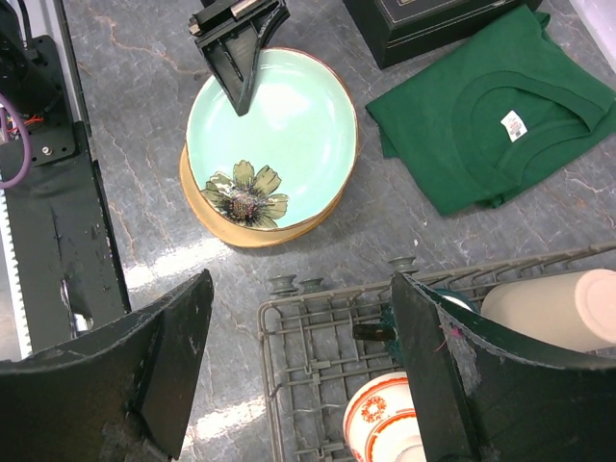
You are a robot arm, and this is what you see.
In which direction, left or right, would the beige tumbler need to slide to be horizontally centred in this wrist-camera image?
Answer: Left.
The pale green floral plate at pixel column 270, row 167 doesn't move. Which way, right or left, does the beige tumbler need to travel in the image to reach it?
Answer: Left.
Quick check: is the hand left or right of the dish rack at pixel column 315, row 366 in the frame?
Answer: Left.
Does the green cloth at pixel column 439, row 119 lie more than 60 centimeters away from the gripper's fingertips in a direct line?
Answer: No.
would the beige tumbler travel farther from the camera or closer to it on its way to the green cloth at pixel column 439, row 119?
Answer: Farther.
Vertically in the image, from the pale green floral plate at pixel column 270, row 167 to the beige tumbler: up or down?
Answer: Down.
